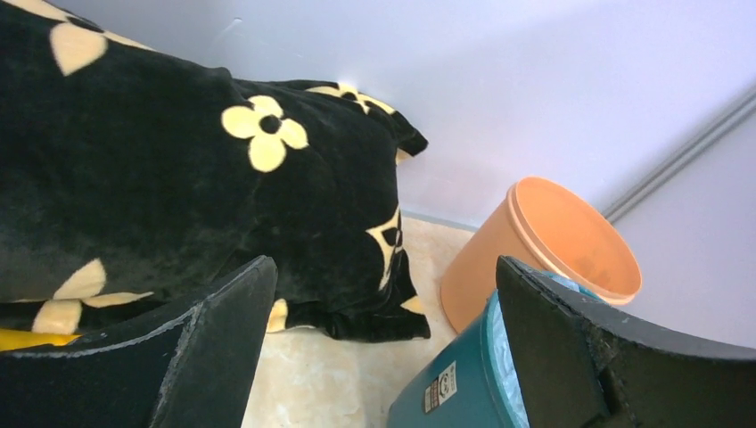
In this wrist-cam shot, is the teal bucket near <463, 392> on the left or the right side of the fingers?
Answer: The teal bucket near <463, 392>? right.
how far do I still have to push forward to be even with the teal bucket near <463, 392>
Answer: 1.5 centimetres along the approach axis.
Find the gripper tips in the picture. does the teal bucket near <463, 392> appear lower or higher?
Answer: In the picture, the teal bucket near <463, 392> appears lower than the gripper tips.
